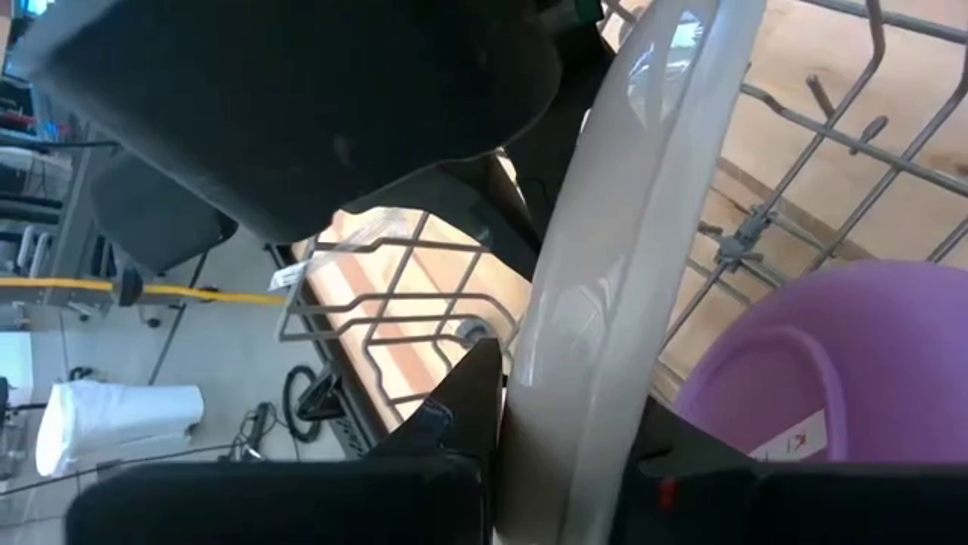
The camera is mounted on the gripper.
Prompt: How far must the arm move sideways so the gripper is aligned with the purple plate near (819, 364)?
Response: From here, 89 mm right.

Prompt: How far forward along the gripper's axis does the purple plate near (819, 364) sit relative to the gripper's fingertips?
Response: I'd say 31 mm.

